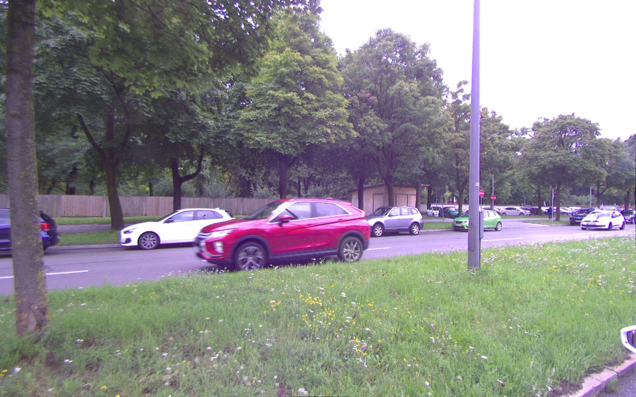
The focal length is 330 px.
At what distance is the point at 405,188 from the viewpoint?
131 feet

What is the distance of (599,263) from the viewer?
269 inches

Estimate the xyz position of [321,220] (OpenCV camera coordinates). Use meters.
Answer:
(0.04, 0.45, 7.94)

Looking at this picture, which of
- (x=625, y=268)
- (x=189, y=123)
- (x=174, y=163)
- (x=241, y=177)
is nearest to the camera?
(x=625, y=268)

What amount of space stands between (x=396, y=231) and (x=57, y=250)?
15.8 m

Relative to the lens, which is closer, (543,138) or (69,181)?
(69,181)

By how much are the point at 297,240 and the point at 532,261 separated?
520 cm

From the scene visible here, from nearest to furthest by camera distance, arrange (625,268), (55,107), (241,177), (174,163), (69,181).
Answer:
(625,268), (55,107), (174,163), (69,181), (241,177)

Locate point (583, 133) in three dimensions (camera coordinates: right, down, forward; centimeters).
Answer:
(2605, -643, 3224)

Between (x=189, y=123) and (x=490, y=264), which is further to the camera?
(x=189, y=123)

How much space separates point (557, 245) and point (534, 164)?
29560 millimetres

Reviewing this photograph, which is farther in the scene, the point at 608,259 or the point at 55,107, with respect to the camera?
the point at 55,107

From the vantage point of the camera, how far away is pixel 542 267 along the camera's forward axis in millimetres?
6502

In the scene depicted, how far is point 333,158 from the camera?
27.9 m

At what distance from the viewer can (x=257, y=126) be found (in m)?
16.3

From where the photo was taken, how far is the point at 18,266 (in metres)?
7.58

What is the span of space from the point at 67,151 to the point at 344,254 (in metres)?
30.5

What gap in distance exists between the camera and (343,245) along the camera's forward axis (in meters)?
8.08

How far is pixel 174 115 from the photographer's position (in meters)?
12.5

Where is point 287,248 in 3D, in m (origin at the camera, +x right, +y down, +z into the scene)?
(-0.76, 1.07, 7.54)

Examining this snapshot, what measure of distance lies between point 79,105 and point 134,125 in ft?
13.9

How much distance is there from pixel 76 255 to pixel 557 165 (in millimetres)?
41087

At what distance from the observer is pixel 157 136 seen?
649 inches
